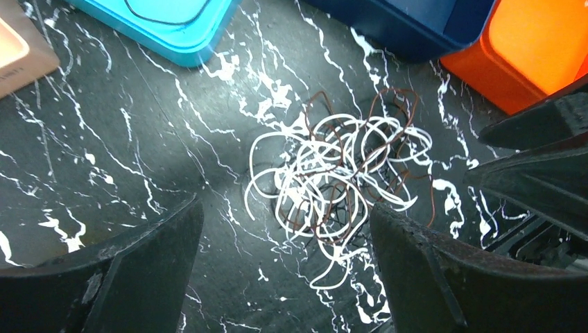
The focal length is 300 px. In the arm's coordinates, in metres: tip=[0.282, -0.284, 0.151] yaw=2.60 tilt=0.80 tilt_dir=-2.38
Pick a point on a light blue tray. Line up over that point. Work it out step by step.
Light blue tray: pixel (188, 52)
Where the gripper would land: (248, 173)
Offset right in the image ≈ -0.046 m
Offset up in the image ≈ 0.092 m
Image right, in the arm's axes = (cos(yaw), sin(yaw)) = (cos(2.60), sin(2.60)) = (-0.857, 0.516)
Image up, in the arm's axes = (-sin(yaw), cos(yaw)) = (-0.516, -0.857)
Move = offset right × image right + offset up × image up = -0.046 × (-0.857, 0.516) + 0.092 × (-0.516, -0.857) = (-0.008, -0.103) m
New position = tip + move = (0.282, -0.284) + (-0.008, -0.103) = (0.274, -0.387) m
Length of the move = √((-0.008)² + (-0.103)²) = 0.103 m
Lined up before moving (within 0.02 m)? 0.103 ≥ 0.02, so no
